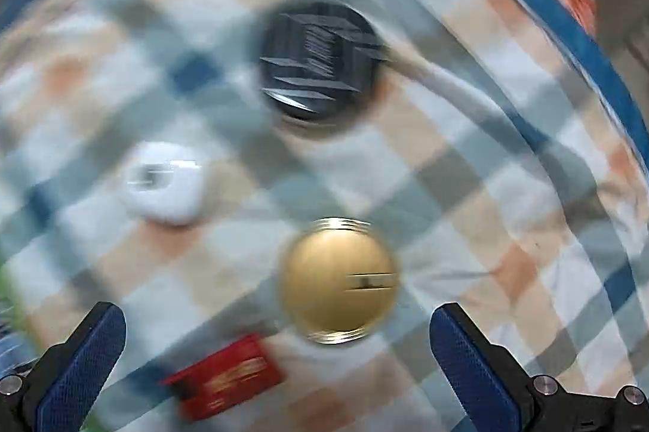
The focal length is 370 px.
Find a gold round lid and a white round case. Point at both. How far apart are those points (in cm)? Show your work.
Gold round lid: at (339, 278), depth ~ 18.8 cm
White round case: at (166, 183), depth ~ 21.2 cm
Gap across the image ~ 11.1 cm
Depth gap = 21.2 - 18.8 = 2.4 cm
Distance = sqrt(gap across the image**2 + depth gap**2) = sqrt(11.1**2 + 2.4**2) = 11.4 cm
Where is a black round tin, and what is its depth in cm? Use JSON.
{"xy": [321, 58], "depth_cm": 19.6}
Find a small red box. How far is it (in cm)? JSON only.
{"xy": [228, 377], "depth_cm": 20.2}
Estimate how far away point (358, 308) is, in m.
0.189
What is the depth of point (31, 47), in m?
0.245
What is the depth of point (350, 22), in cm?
20.1
